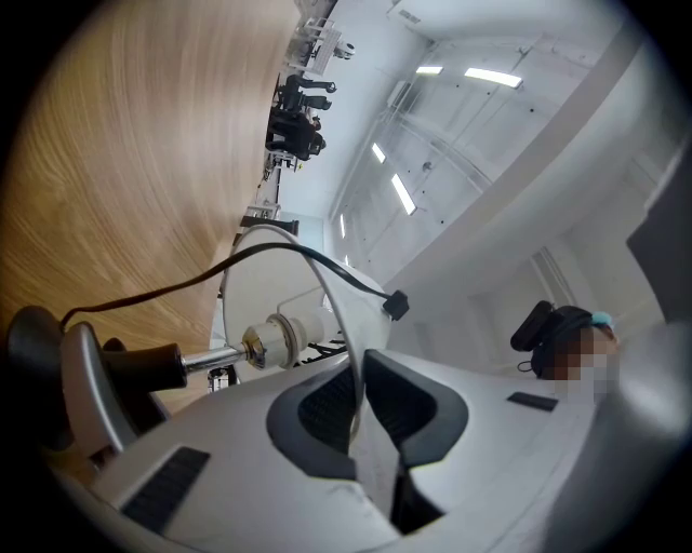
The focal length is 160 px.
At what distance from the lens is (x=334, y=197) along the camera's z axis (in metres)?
6.396

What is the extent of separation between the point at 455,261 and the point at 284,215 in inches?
268.38

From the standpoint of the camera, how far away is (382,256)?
4749mm

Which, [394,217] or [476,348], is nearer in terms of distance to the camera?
[476,348]

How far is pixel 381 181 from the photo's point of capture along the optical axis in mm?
4868

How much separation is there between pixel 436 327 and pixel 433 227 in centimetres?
205.3

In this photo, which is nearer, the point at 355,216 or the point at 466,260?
the point at 466,260

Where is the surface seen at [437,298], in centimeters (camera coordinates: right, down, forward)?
(127.3, 34.8, 220.5)

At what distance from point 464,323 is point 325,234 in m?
5.670

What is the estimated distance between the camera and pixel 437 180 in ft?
9.800

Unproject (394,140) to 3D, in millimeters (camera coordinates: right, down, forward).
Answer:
(1392, -4252, 4218)

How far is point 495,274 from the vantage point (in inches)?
65.42

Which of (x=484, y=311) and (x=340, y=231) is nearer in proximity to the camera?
(x=484, y=311)

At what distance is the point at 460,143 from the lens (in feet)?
7.023

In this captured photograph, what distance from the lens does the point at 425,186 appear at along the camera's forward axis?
3.315 meters

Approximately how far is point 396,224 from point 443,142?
7.504ft

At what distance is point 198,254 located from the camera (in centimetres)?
32.7
